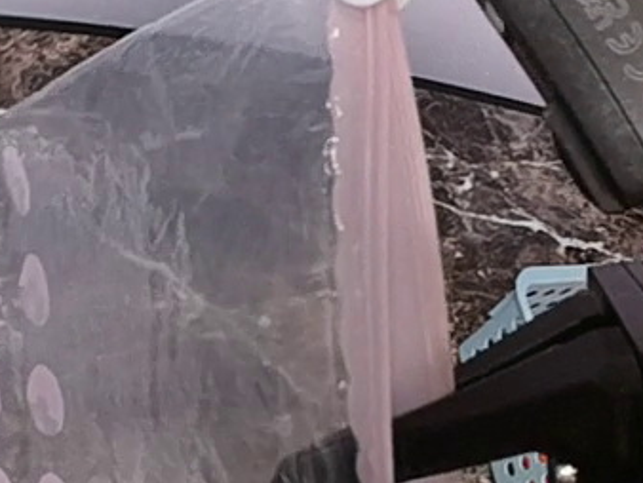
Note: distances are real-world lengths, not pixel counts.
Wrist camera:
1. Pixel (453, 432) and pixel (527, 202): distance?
~0.445 meters
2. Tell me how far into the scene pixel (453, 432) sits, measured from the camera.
~0.112 meters
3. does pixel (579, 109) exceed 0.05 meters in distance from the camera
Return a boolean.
True
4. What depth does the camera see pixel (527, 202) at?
~0.526 meters
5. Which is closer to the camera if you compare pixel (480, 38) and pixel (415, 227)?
Pixel (415, 227)
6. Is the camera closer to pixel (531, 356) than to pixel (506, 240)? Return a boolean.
True
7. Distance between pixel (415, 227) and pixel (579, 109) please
~0.043 meters
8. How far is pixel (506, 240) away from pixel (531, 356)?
~0.393 meters
